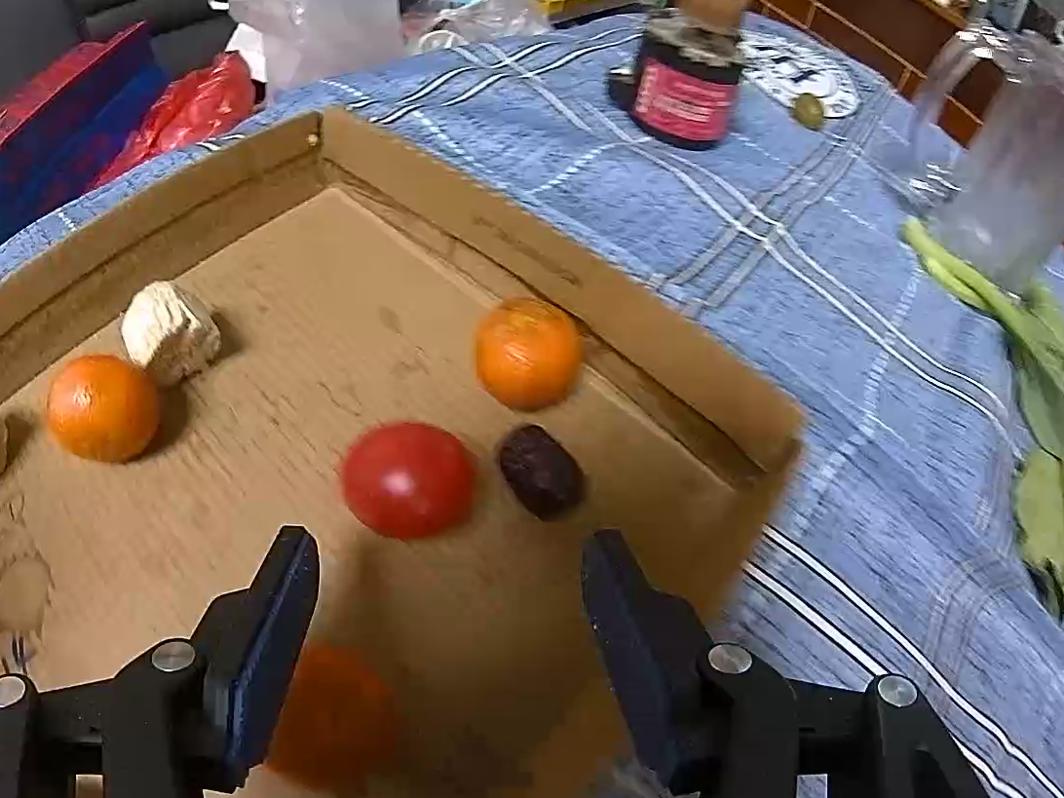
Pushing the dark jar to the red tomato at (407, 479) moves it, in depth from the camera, closer
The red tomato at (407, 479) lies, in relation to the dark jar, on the left side of it in the image.
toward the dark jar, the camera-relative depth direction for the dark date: farther
